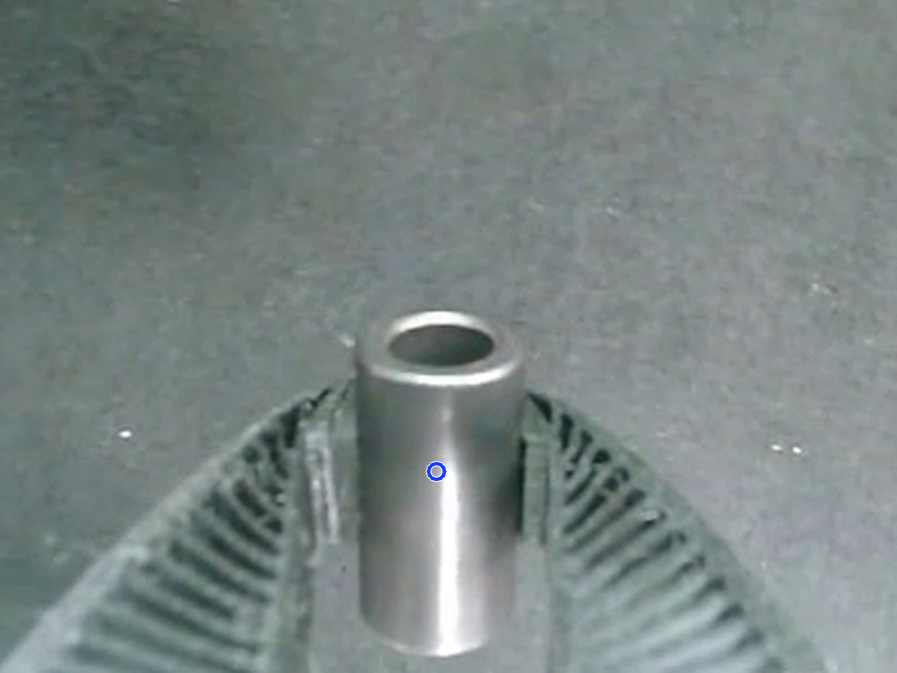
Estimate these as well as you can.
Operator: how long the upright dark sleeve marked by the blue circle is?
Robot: 43 millimeters.
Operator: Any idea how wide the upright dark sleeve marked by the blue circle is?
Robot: 20 millimeters.
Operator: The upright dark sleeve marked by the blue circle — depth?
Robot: 119 millimeters.
